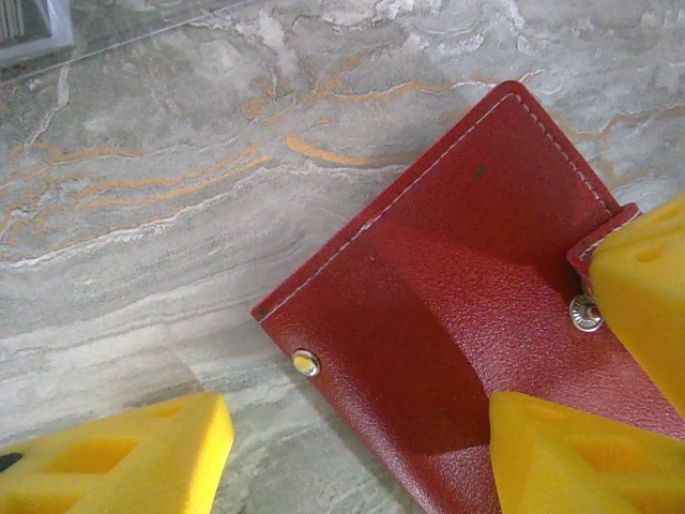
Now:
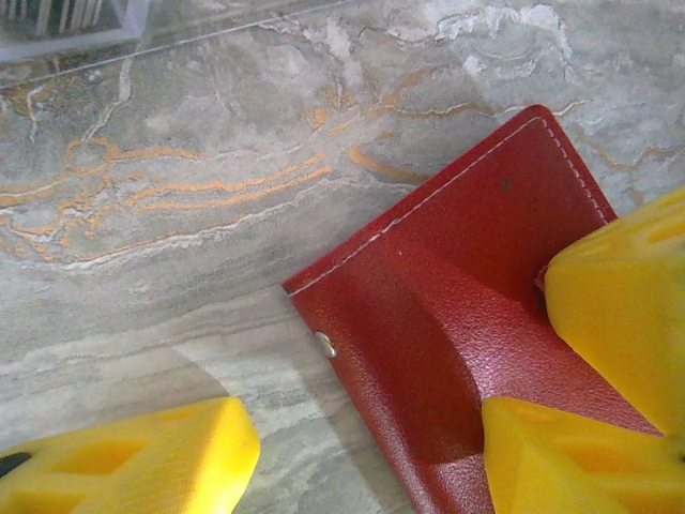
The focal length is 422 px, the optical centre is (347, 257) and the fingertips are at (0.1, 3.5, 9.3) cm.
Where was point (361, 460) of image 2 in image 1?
[311, 444]
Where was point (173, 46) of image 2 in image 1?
[108, 50]
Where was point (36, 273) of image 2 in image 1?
out of view
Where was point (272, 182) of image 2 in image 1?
[209, 174]
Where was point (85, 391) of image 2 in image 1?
[36, 380]
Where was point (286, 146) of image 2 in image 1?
[222, 138]
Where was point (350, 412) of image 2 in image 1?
[299, 398]
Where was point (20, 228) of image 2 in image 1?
out of view
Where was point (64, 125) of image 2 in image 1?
[8, 133]
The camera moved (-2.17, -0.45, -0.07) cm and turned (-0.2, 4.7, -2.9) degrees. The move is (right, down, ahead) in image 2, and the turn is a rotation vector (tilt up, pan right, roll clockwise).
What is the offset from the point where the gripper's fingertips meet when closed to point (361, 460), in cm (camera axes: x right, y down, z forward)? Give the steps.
Same point in image 1: (311, 444)
Lens distortion: small
With the camera's turn undone = (311, 444) rotated by (0.2, -4.7, 2.9) degrees = (266, 441)
Parallax in x = 266 − 361 = -95 px
Pixels from centre = 266 − 347 = -81 px
Depth = (focal length × move right − pixels from centre × move ahead) ÷ parallax = (422 × (-2.17) − (-81) × (-0.07)) ÷ (-95) = (-915.74 − 5.67) ÷ (-95) = -921.41 ÷ (-95) = 9.7 cm
Right of the camera = (x − centre x) × depth ÷ focal length = (361 − 347) × 9.7 ÷ 422 = 0.3 cm
Down from the camera = (y − centre y) × depth ÷ focal length = (460 − 257) × 9.7 ÷ 422 = 4.7 cm
From the fingertips = (right, down, depth) − fingertips = (0.3, 4.7, 9.7) − (0.1, 3.5, 9.3) = (0.2, 1.2, 0.4) cm
Between the fingers? maybe
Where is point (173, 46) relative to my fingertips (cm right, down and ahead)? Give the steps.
Same point in image 1: (108, 50)
Lens distortion: small
With the camera's turn undone = (108, 50) rotated by (0.2, -4.7, 2.9) degrees = (71, 24)
Parallax in x = 71 − 173 = -102 px
Pixels from centre = 71 − 347 = -276 px
Depth = (focal length × move right − pixels from centre × move ahead) ÷ parallax = (422 × (-2.17) − (-276) × (-0.07)) ÷ (-102) = (-915.74 − 19.32) ÷ (-102) = -935.06 ÷ (-102) = 9.2 cm
Right of the camera = (x − centre x) × depth ÷ focal length = (173 − 347) × 9.2 ÷ 422 = -3.8 cm
Down from the camera = (y − centre y) × depth ÷ focal length = (46 − 257) × 9.2 ÷ 422 = -4.6 cm
From the fingertips = (right, down, depth) − fingertips = (-3.8, -4.6, 9.2) − (0.1, 3.5, 9.3) = (-3.9, -8.1, -0.1) cm
Between the fingers? no
